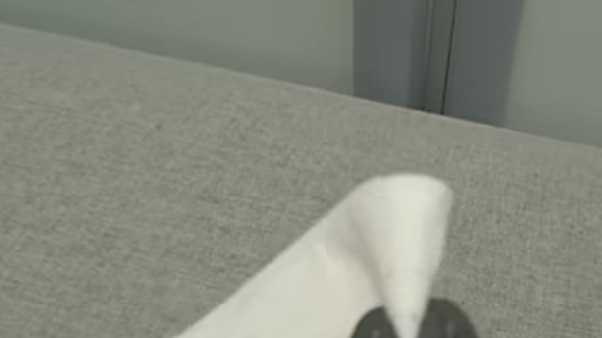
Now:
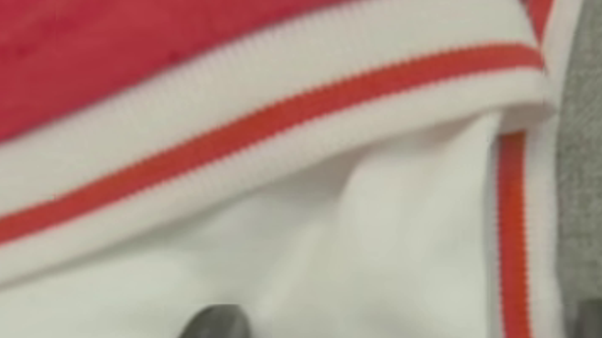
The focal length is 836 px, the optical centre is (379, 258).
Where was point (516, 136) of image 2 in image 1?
moved
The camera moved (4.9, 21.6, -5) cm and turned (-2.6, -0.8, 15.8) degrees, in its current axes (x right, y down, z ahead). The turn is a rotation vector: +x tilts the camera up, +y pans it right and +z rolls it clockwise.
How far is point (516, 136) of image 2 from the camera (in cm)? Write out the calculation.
In image 1: it moved, so can't triangulate
Estimated depth ≈ 10.8 cm
